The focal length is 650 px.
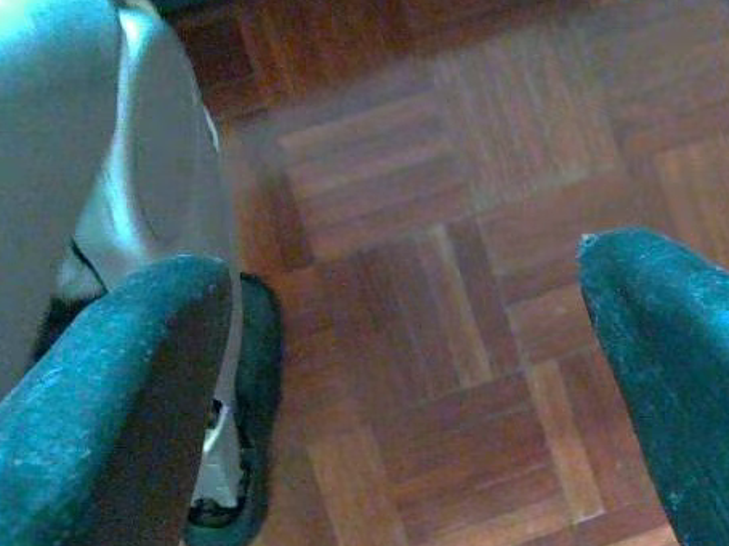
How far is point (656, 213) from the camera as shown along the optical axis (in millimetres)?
550

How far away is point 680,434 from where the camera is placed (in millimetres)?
72

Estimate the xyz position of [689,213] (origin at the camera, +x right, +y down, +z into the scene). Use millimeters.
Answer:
(289, -52, 550)

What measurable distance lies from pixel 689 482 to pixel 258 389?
47.4 cm

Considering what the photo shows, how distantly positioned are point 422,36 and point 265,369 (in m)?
0.314

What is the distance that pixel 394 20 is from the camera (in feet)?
1.794

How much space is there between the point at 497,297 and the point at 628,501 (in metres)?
0.213

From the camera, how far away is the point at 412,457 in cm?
55.5

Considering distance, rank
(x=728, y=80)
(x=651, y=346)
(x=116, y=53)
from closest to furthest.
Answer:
(x=651, y=346) < (x=116, y=53) < (x=728, y=80)

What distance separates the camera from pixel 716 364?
0.207ft

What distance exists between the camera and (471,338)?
555 millimetres

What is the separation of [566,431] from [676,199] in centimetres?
22.7

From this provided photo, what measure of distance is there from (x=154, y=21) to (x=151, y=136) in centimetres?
3.8

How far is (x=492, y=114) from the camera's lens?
55.0 centimetres

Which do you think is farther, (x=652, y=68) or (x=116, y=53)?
(x=652, y=68)

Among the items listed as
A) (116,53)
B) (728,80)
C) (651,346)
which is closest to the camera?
(651,346)

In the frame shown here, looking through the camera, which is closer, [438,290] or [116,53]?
[116,53]

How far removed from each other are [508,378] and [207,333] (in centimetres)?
49.4

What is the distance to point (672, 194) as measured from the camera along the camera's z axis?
0.549 metres

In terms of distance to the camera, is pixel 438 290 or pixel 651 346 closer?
pixel 651 346

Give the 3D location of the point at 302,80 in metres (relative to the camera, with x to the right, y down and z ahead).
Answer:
(-0.054, -0.166, 0.547)

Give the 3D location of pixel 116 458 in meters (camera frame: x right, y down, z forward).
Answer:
(-0.023, 0.018, 0.064)

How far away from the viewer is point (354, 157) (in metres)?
0.552
